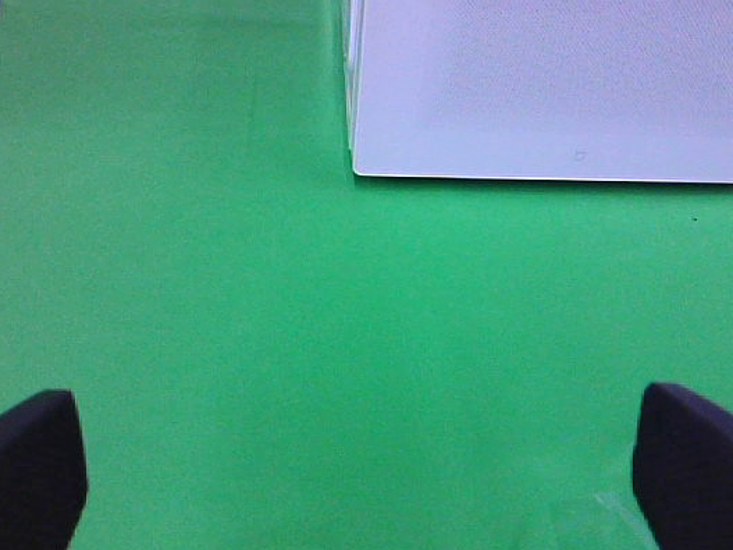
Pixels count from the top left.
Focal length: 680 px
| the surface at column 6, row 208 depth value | 47.9 cm |
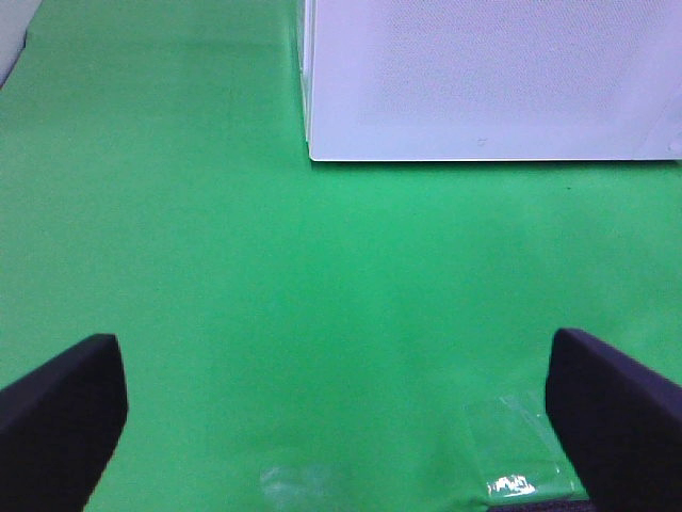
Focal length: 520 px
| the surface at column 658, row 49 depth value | 43.8 cm |
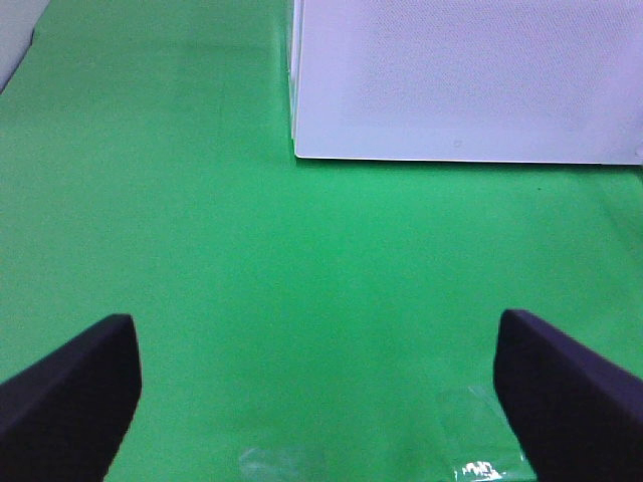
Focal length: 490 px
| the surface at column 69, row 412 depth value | 9.0 cm |
